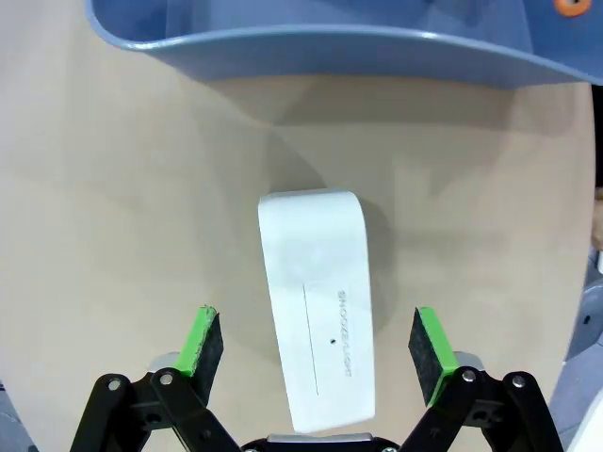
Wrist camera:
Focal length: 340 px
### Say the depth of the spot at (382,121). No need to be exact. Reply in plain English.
About 0.20 m from the camera.

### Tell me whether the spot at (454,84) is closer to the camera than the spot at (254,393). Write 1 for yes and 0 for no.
1

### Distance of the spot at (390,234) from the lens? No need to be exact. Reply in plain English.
Roughly 0.22 m from the viewpoint.

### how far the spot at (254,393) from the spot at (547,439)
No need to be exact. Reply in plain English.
Estimated: 0.21 m.

